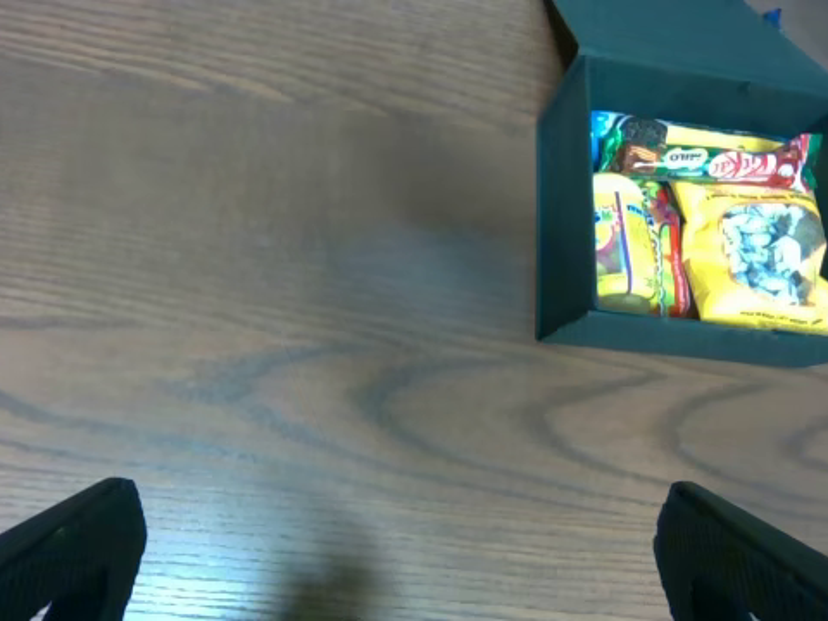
If the yellow packet near x=754, y=233 were moved across to the opposite side of the gripper, which way would it go in the image, left or right? Answer: Left
With pixel x increasing to the right, is the yellow packet near x=754, y=233's x-coordinate minus the image centre's x positive or negative? Answer: Positive
Which side edge, right or left, could the matte black square cardboard box near x=685, y=61 reach with the shorter sideways trip? Answer: Right
